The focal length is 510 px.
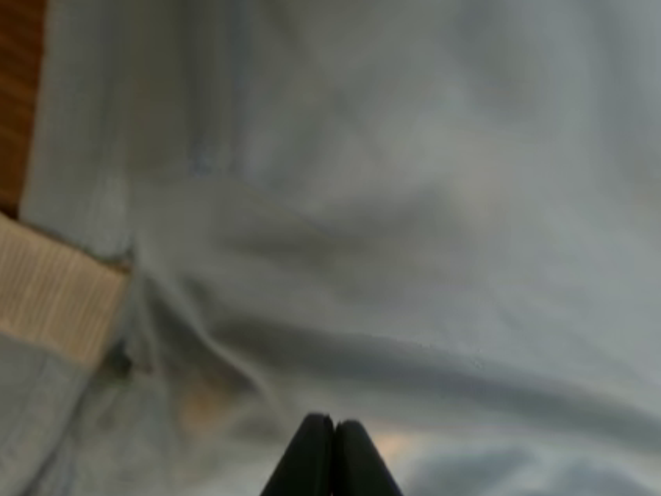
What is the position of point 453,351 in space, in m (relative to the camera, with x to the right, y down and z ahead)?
(0.033, 0.028, 0.136)

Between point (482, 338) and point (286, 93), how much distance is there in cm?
8.1

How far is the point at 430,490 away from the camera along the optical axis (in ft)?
0.50

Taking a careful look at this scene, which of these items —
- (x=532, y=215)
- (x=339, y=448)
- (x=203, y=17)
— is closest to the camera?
(x=339, y=448)

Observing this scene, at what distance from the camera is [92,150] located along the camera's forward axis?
0.352ft

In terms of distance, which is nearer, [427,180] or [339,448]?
[339,448]

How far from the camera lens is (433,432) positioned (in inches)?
5.72

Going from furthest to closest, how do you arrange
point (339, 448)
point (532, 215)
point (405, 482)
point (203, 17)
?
1. point (405, 482)
2. point (532, 215)
3. point (203, 17)
4. point (339, 448)

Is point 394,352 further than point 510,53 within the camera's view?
Yes

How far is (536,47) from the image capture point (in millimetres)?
109

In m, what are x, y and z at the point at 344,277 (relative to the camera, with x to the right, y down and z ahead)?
(0.004, 0.007, 0.126)

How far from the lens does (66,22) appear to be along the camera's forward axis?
3.87 inches

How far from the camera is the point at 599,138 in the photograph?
119 mm

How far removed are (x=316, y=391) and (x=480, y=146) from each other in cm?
7.6

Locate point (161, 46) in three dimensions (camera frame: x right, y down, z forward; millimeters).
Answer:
(-33, -40, 102)

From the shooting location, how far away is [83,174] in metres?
0.11

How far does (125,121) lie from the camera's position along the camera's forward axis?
0.348 feet

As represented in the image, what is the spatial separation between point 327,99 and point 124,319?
0.232ft

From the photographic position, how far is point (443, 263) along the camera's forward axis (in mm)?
127

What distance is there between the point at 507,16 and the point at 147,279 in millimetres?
98

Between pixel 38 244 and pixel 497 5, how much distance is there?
111 millimetres

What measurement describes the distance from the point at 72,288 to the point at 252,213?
0.149 feet

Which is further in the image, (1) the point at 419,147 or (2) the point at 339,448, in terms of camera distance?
(1) the point at 419,147
